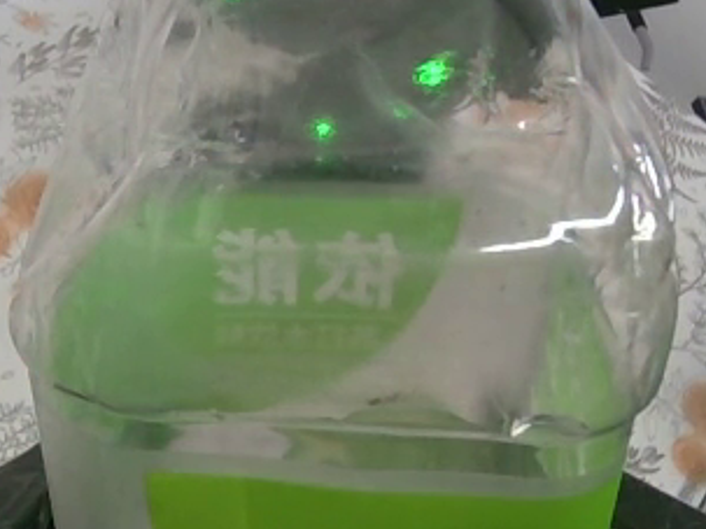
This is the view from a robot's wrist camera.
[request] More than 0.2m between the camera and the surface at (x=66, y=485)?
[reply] No.
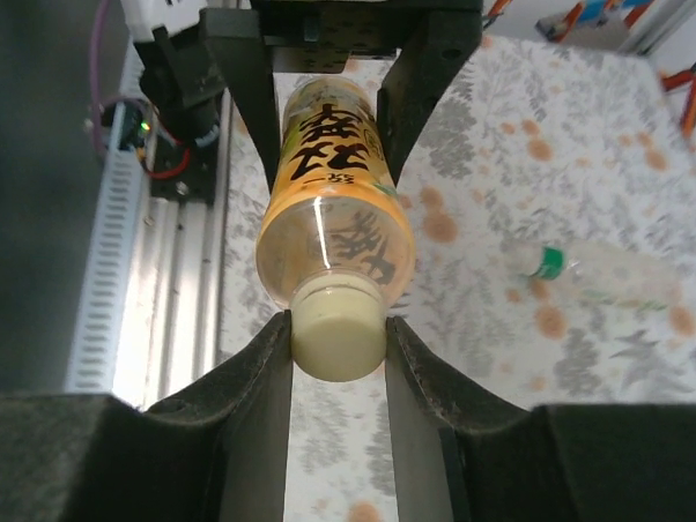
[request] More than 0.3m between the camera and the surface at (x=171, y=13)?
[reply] Yes.
